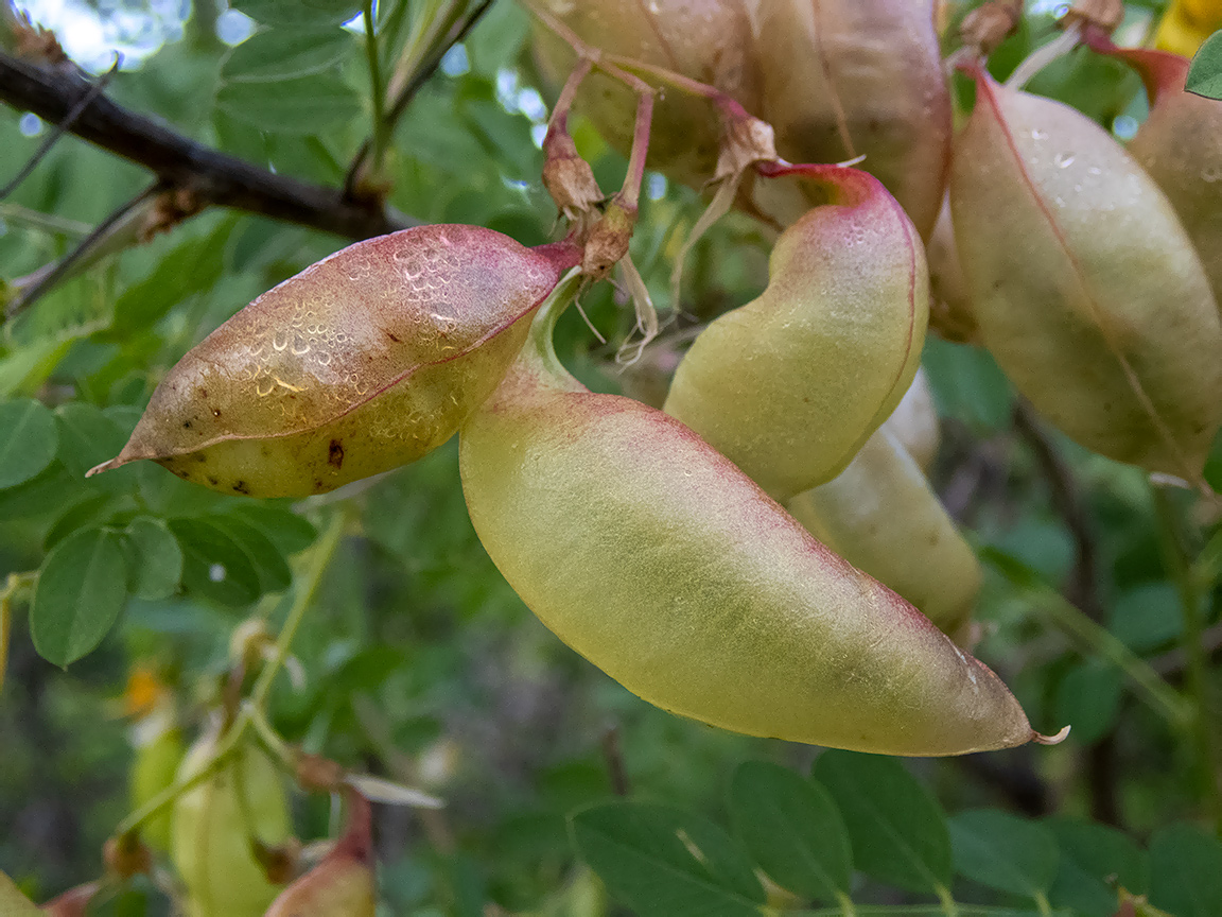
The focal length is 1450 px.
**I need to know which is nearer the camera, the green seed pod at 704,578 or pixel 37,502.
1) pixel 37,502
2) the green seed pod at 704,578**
2

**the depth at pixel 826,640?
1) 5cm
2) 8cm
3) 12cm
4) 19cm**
3

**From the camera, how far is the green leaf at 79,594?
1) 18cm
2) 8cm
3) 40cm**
1

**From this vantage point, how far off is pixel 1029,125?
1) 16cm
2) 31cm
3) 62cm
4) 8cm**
1

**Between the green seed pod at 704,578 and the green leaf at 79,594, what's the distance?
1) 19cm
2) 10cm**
2

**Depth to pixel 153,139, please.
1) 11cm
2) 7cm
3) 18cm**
3

